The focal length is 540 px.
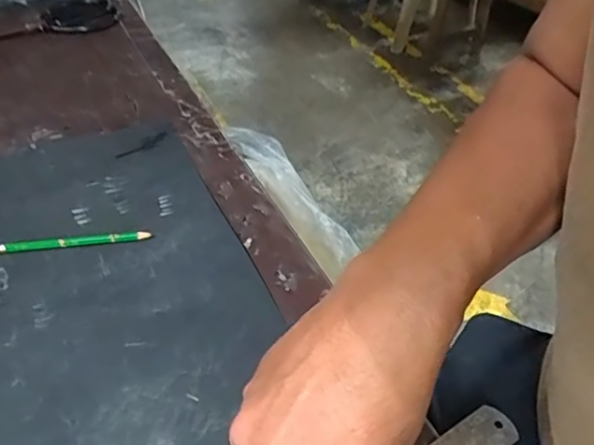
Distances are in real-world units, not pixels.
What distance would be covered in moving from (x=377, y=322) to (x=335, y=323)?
20 millimetres

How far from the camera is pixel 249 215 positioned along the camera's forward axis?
0.50 meters

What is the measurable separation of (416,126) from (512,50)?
825mm

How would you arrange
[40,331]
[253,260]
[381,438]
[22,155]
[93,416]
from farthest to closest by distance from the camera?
[22,155] > [253,260] > [40,331] > [93,416] > [381,438]

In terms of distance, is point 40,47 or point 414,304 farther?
point 40,47

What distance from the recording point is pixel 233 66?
245.3cm

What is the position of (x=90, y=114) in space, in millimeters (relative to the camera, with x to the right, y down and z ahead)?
(-249, -130, 646)

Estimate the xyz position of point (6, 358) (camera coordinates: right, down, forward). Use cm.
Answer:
(-21.0, 9.8, 38.4)

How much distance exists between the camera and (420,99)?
7.416 feet

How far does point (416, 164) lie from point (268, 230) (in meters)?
1.56

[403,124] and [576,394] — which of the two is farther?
[403,124]

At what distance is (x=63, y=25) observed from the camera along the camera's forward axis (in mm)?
825

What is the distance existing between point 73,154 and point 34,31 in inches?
14.16

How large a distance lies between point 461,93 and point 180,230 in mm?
2123

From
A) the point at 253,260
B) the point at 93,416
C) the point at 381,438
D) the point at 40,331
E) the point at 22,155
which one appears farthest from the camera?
the point at 22,155

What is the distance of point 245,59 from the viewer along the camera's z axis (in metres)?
2.54

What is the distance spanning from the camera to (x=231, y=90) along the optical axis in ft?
7.46

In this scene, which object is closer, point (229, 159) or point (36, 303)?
point (36, 303)

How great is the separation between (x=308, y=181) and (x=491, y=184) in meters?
1.55

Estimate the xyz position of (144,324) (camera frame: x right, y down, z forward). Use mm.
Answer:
(-115, 77, 407)

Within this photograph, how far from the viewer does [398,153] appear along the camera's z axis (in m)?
1.99

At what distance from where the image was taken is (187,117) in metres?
0.62

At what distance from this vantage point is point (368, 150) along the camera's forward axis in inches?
78.45
